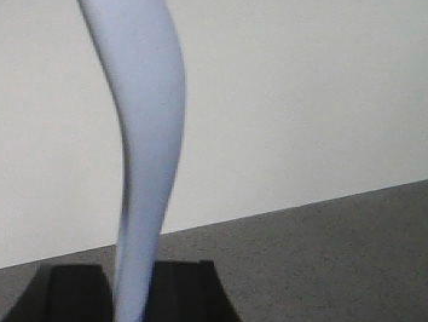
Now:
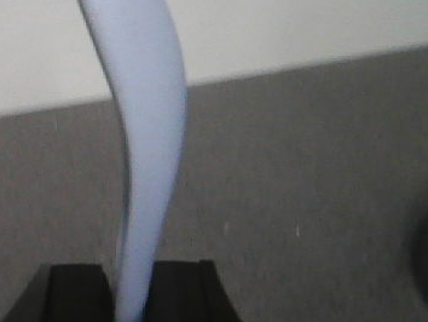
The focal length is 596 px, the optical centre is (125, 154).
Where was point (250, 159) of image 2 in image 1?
[282, 303]
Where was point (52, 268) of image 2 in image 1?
on the gripper
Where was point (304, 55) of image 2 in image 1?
[327, 198]
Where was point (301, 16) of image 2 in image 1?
[321, 162]
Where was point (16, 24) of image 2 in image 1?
[54, 177]
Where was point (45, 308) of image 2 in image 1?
on the gripper
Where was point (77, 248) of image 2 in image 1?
out of view
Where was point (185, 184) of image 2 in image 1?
out of view
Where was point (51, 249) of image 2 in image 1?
out of view
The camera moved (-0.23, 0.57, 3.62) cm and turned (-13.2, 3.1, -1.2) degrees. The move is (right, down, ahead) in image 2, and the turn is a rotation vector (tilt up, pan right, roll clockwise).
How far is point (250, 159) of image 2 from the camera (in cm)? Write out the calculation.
In image 1: (282, 303)
Lens distortion: small
Corrected for the turn = (282, 303) rotated by (13.2, -3.1, 1.2) degrees = (242, 164)
Shift in x = 242 − 250 = -8 px, too small to triangulate
Depth ≈ 58.2 cm
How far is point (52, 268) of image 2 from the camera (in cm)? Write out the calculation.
In image 1: it moves with the camera, so can't triangulate
Depth ≈ 10.9 cm
